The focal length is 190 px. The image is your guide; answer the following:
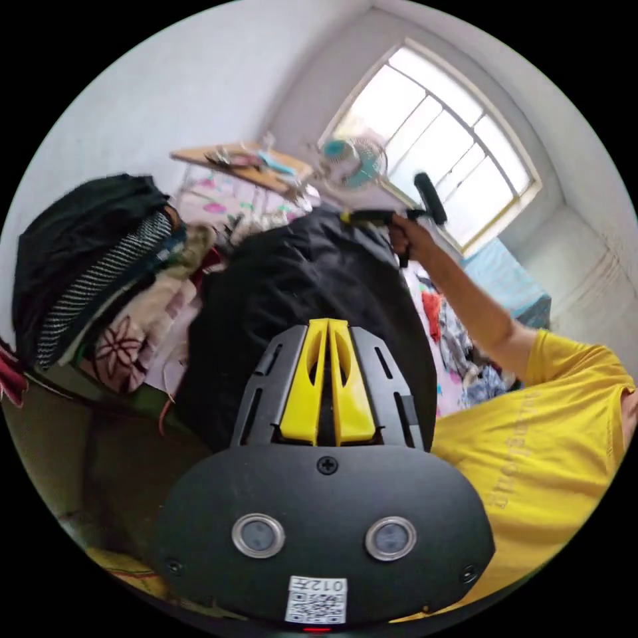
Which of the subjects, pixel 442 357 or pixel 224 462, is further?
pixel 442 357

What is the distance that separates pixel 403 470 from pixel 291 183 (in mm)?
872

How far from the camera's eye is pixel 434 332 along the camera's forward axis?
1.427 meters

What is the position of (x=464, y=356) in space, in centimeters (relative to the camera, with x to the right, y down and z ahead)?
(129.4, 27.6, 137.9)

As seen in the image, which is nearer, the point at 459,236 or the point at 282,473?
the point at 282,473

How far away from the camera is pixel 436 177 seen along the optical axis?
69.32 inches

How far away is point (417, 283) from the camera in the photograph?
74.91 inches

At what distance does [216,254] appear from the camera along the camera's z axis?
0.716m

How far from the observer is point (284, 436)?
62mm

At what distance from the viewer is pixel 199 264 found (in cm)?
56.4

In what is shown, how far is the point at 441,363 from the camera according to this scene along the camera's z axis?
51.19 inches

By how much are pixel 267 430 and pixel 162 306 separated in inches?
22.44

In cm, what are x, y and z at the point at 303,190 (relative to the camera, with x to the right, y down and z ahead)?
(-7.4, -56.3, 65.9)

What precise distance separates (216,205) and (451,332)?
211.3 cm

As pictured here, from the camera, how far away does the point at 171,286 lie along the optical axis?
44.1cm

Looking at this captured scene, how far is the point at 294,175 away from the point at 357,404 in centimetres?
96.4

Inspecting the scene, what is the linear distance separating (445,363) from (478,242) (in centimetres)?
259.1

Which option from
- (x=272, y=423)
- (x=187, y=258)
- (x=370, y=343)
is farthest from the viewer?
(x=187, y=258)

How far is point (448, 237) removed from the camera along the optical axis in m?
2.451

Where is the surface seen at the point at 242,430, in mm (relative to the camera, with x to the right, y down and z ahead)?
(-30, 40, 62)

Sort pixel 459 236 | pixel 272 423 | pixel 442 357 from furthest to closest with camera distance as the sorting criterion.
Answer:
pixel 459 236, pixel 442 357, pixel 272 423

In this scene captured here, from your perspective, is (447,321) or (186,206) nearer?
(186,206)

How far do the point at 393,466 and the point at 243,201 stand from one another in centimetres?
165.5
